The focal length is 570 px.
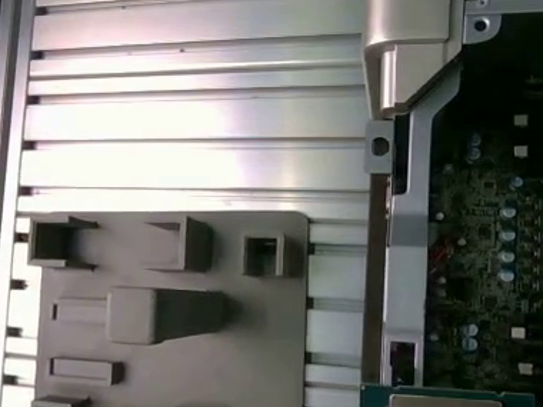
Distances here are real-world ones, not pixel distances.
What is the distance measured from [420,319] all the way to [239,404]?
0.218 metres

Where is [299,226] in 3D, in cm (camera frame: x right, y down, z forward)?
(2.0, 1.7, 41.7)

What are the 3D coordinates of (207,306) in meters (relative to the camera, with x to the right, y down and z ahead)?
(-0.044, 0.071, 0.386)

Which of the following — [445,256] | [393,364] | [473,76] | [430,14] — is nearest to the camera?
[393,364]

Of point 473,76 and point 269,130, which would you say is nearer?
point 473,76

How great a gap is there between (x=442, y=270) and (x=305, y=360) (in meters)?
0.116

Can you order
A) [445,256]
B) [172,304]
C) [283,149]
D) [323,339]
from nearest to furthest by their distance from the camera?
1. [172,304]
2. [445,256]
3. [323,339]
4. [283,149]

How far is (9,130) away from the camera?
492 mm

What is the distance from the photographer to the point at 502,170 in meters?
0.377

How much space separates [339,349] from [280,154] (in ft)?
0.494

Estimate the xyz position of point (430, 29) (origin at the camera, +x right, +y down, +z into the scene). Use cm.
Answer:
(6.8, -7.4, 25.1)

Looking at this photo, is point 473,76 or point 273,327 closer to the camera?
point 473,76

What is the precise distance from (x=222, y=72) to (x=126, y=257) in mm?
165

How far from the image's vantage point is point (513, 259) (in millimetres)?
360

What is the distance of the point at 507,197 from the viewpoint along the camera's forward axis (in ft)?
1.227

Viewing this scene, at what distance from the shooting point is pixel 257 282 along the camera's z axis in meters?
0.416

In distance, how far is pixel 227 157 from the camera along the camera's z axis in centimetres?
44.3

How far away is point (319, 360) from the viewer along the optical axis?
400 mm

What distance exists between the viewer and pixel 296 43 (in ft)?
1.465

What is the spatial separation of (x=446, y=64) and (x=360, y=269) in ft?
0.616

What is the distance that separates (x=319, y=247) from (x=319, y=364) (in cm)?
8.5

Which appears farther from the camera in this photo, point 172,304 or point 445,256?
point 445,256

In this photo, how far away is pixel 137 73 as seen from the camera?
0.475 meters
